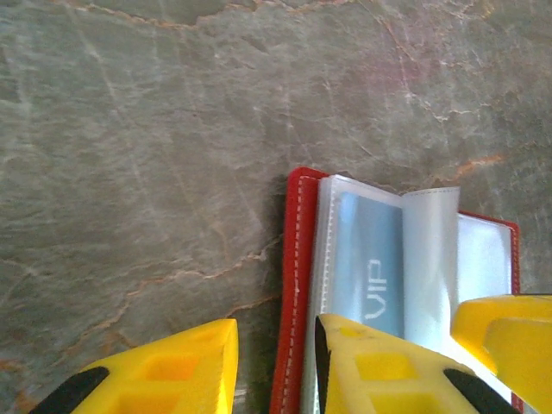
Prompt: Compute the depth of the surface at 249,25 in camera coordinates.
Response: 11.7 cm

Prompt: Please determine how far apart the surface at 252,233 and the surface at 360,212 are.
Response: 3.8 cm

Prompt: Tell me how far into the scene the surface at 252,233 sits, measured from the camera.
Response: 11.1 cm

